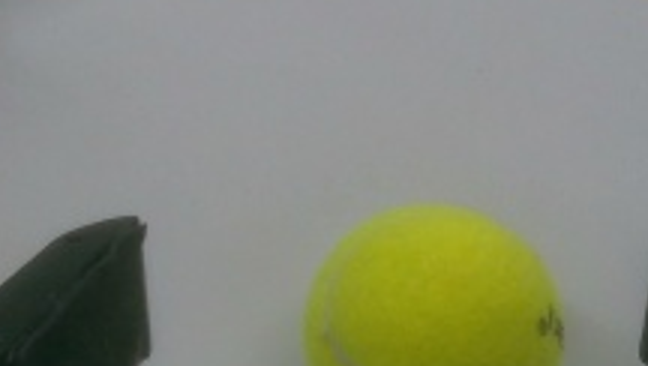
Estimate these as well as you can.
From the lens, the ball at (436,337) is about 13.9cm away.
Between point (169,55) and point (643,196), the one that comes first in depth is point (643,196).
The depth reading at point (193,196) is 26.2cm.
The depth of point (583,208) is 25.1cm.
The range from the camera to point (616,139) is 28.1cm.
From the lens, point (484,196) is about 25.7cm away.
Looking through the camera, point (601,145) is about 27.8cm away.
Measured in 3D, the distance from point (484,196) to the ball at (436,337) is 12.8cm.
